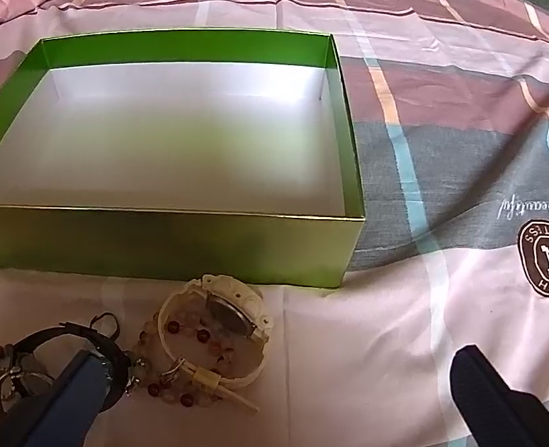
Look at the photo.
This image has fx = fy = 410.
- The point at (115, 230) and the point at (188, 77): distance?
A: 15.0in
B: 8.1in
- B
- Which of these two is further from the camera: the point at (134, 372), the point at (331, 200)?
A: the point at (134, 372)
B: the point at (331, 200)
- B
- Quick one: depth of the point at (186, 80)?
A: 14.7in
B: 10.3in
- A
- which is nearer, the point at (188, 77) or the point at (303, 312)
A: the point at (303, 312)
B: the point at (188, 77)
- A
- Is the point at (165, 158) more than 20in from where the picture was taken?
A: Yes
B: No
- B
